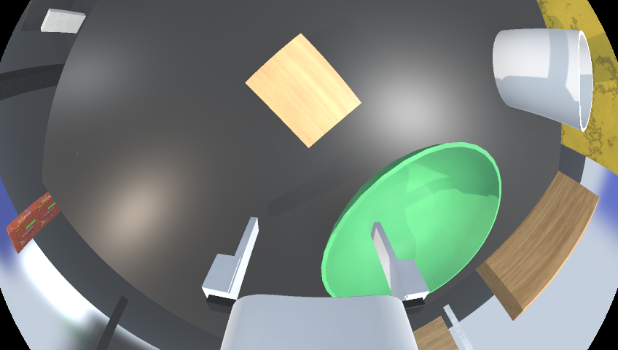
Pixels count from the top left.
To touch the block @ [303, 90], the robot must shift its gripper 1 cm left, 10 cm up and 1 cm back.
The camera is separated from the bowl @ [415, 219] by 18 cm.
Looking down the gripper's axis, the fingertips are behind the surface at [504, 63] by 1 cm.
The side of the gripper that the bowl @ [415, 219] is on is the right.
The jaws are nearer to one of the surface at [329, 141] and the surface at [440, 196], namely the surface at [329, 141].
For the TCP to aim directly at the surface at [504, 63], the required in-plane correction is 18 cm right and 16 cm up.
